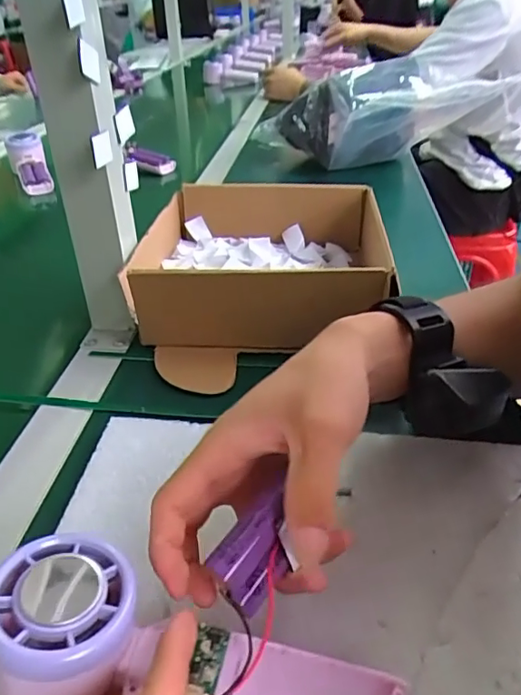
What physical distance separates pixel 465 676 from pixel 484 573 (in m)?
0.051

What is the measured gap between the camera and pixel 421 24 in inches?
90.36

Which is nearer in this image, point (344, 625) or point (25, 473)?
point (344, 625)

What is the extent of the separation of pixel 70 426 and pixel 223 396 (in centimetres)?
10.9

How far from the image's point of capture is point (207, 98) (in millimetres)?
2003

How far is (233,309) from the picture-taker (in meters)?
0.423

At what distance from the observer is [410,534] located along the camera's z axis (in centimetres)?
28.7

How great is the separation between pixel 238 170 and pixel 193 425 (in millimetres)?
731

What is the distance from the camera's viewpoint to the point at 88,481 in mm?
321

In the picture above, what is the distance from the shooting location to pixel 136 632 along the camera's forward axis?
0.219 metres

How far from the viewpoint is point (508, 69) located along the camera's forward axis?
115.9 cm

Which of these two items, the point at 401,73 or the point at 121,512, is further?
the point at 401,73

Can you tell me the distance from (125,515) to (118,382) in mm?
141

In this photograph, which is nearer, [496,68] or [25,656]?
[25,656]

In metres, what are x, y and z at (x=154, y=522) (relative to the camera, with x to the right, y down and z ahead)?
(-0.045, 0.075, 0.233)

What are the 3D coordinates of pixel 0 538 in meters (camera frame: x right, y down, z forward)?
(-0.143, 0.105, 0.300)

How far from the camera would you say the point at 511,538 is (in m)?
0.279

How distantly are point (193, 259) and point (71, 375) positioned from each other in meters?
0.165

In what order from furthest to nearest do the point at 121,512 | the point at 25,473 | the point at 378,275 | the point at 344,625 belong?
the point at 378,275 → the point at 25,473 → the point at 121,512 → the point at 344,625

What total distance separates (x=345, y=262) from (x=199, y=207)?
0.165 metres

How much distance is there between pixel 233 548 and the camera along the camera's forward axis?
227mm

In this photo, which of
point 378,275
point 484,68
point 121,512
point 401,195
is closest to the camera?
point 121,512

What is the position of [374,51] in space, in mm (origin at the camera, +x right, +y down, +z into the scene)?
(419, -1091, 2007)
